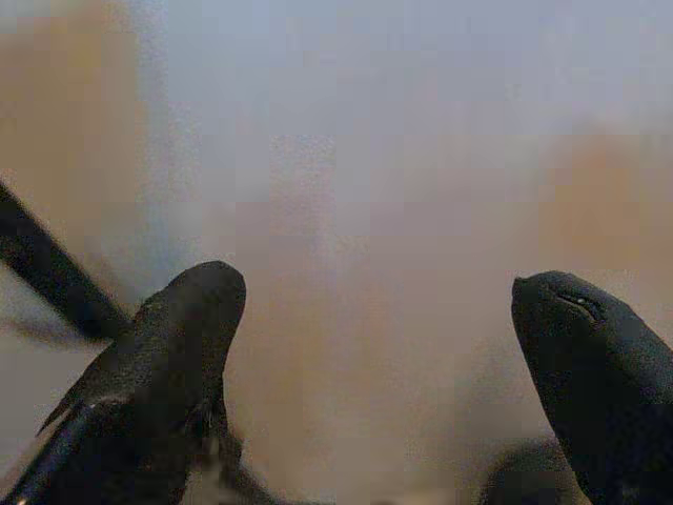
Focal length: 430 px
The scene depth at the spot at (x=253, y=71) is 237 mm.
The range from the camera to the spot at (x=411, y=81) is 250 mm.
The camera is separated from the spot at (x=350, y=22) by 225 mm.
The spot at (x=626, y=122) appears at a camera distance of 280 mm.
The scene depth at the spot at (x=158, y=477) is 65 mm.
The difference in camera distance, the spot at (x=217, y=190) minus the spot at (x=549, y=348), is 203 mm.
Measured in 3D, the distance from the spot at (x=253, y=71) to the spot at (x=626, y=122) is 240 mm.
